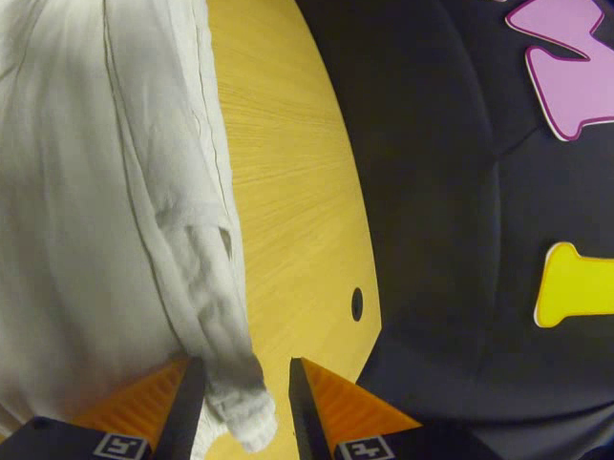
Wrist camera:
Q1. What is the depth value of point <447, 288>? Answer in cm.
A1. 52.1 cm.

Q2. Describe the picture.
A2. A gripper with orange fingers holds or hovers over pale fabric on a wooden tabletop, with a black surface bearing purple and yellow shapes beside it.

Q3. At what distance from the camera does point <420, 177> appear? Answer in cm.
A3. Its depth is about 48.6 cm.

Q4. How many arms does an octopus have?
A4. An octopus has eight arms.

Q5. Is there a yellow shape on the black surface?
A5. Yes, there is a yellow shape on the black surface.

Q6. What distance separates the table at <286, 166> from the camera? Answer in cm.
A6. 28.2 cm.

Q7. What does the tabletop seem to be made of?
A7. Light wood or wood laminate.

